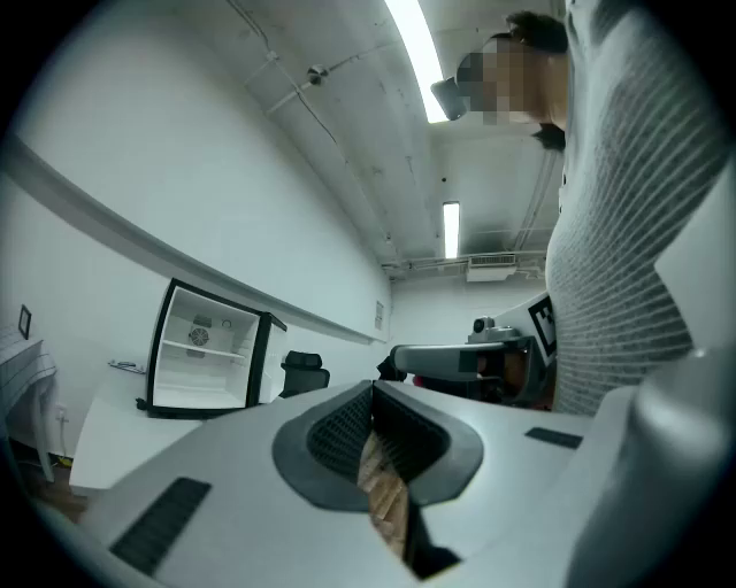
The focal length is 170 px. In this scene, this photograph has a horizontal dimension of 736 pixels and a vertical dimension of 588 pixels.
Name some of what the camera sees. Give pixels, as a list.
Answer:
- fridge (205, 351)

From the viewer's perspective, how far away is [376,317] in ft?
10.870

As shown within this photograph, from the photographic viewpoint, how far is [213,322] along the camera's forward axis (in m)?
0.671

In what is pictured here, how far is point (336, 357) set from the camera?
228.7 cm

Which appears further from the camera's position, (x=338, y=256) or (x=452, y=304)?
(x=452, y=304)

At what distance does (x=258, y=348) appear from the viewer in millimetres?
676

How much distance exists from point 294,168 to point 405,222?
72.59 inches

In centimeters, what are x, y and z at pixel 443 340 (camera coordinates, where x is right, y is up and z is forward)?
(154.3, -98.0, 336.0)

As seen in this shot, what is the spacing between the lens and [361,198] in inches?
88.19

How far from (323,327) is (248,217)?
4.783 feet

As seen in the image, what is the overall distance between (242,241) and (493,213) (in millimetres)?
3370

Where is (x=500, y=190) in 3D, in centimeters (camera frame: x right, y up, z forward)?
(193.4, 151.1, 196.4)

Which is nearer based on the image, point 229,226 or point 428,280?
point 229,226

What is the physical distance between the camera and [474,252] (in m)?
3.238

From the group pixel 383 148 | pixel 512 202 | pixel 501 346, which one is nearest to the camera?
pixel 501 346

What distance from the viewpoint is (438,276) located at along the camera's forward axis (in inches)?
152.03

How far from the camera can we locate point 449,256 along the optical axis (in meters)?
2.676

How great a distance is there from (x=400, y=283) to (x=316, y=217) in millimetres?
2755
